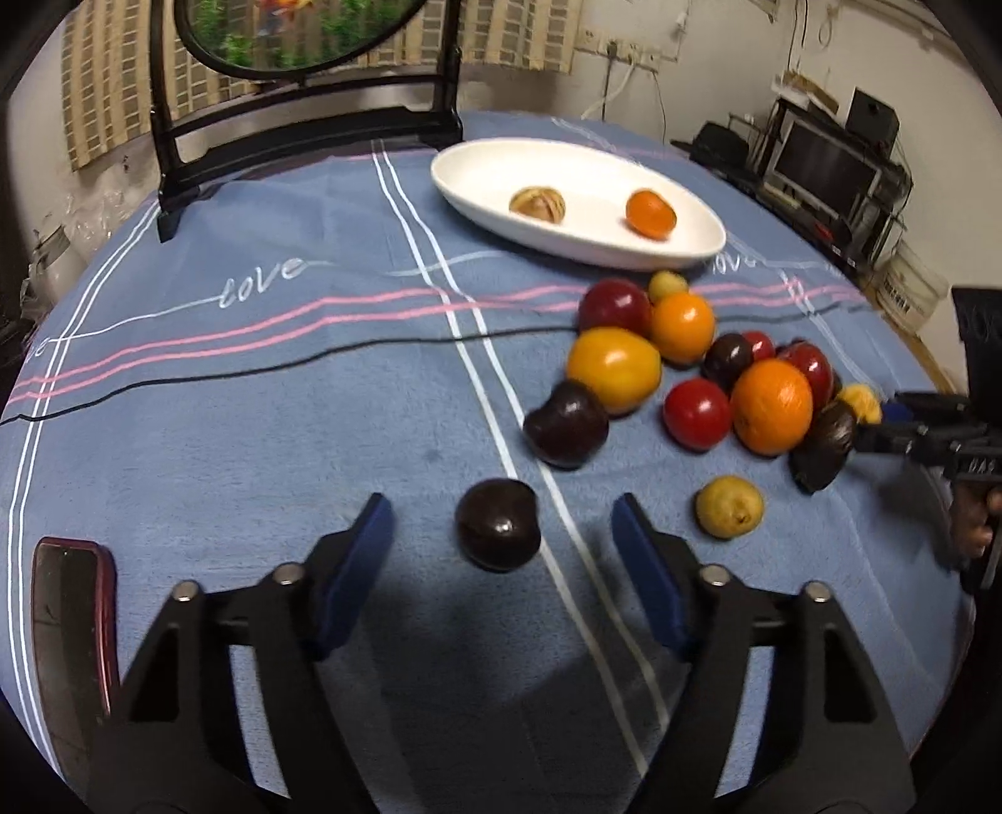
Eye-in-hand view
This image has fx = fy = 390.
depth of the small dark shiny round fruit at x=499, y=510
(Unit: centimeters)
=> 11.4 cm.
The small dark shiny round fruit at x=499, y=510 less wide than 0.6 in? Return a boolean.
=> False
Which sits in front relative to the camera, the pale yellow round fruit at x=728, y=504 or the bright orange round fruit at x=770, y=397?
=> The pale yellow round fruit.
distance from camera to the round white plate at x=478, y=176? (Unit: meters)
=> 0.311 m.
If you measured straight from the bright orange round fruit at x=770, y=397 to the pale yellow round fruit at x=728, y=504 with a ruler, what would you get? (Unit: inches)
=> 2.3 in.
